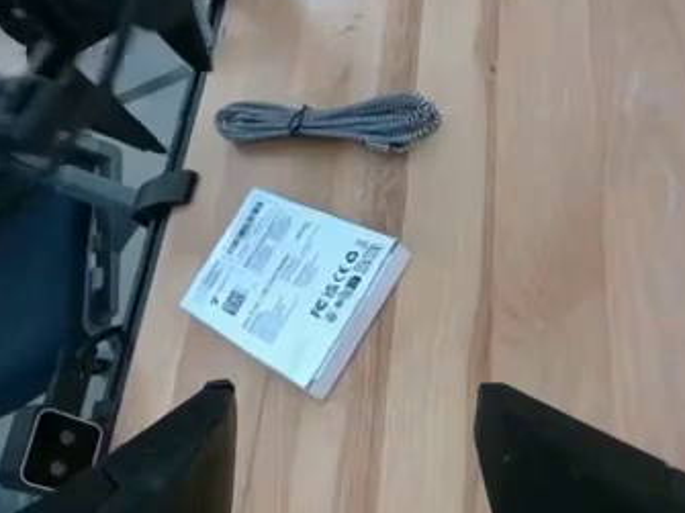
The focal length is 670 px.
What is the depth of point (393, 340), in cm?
31.1
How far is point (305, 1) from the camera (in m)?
0.481
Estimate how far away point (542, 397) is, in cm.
26.0
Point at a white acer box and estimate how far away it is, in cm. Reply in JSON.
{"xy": [299, 272], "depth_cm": 34.1}
